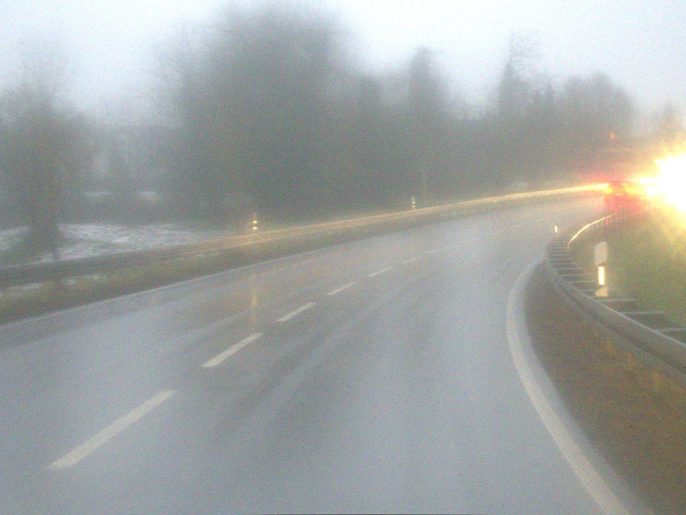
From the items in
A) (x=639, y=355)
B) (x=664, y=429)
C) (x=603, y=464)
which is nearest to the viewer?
(x=603, y=464)

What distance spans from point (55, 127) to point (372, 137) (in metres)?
30.0

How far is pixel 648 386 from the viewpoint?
14669 millimetres

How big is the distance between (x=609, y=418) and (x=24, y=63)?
27.3 meters

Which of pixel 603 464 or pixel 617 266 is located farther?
pixel 617 266

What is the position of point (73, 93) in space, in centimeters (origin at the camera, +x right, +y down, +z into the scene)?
(-668, -405, 3655)

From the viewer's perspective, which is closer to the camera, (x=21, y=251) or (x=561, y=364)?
(x=561, y=364)

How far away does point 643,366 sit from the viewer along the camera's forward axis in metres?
14.9

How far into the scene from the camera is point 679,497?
877 cm

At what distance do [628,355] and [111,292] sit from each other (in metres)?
15.5

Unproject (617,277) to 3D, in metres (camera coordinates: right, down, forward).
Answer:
(2.77, 0.20, 14.77)

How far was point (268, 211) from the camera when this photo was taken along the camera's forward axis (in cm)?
4038

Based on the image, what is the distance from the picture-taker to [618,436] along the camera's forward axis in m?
11.1

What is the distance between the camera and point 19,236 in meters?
62.1

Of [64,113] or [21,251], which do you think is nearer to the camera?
[64,113]

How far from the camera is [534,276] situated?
14.9 m

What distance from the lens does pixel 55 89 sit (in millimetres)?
36594

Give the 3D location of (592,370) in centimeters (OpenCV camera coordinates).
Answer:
(272, 122, 1598)

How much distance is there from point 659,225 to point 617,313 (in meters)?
0.97

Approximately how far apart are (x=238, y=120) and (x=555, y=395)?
38935mm

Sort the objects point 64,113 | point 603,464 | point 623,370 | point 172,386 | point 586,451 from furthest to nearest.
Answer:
1. point 64,113
2. point 623,370
3. point 172,386
4. point 586,451
5. point 603,464

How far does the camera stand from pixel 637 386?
14.8 meters

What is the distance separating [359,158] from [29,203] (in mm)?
14590
